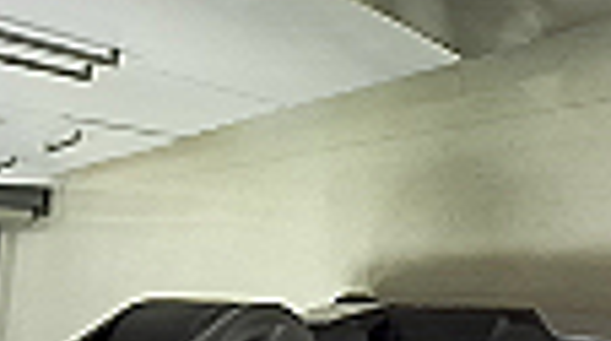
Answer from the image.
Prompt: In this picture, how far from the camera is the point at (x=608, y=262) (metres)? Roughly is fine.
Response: approximately 0.74 m

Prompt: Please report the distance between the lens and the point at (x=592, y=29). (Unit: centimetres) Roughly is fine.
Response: approximately 77 cm

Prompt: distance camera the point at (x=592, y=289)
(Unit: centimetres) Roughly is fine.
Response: approximately 75 cm

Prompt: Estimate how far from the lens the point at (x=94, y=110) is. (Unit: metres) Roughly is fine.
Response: approximately 1.24 m

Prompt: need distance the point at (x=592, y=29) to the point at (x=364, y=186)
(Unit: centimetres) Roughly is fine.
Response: approximately 56 cm

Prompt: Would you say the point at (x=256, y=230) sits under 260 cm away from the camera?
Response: yes

